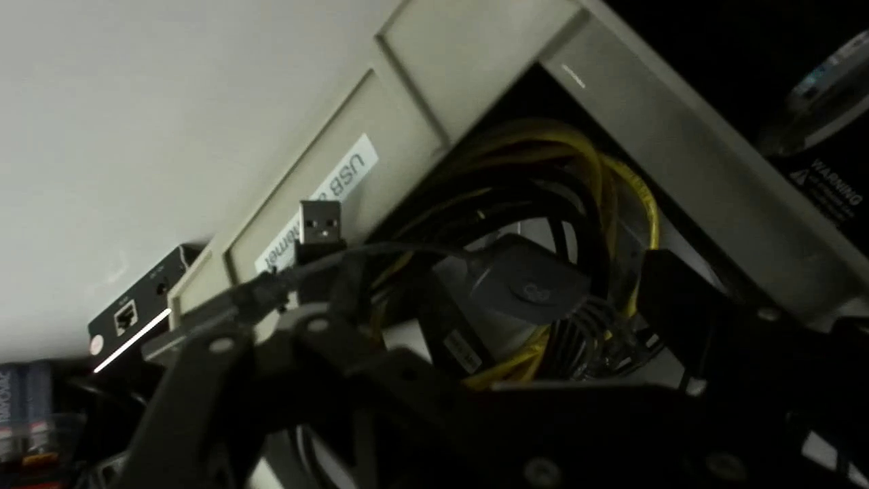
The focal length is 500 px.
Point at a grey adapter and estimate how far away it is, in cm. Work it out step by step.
Pixel: (529, 278)
Endpoints: (514, 317), (539, 245)
Size in the image = √((539 − 514)² + (317 − 245)²) = 76 px
Physical size ≈ 3.1 cm
Distance = focal length × physical size / size in the image = 500 × 3.1 / 76 = 20.4 cm
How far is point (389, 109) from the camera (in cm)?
17.9
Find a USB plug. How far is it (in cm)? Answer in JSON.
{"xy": [319, 223], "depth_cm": 17.9}
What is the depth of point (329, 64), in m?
0.23
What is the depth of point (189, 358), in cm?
9.8
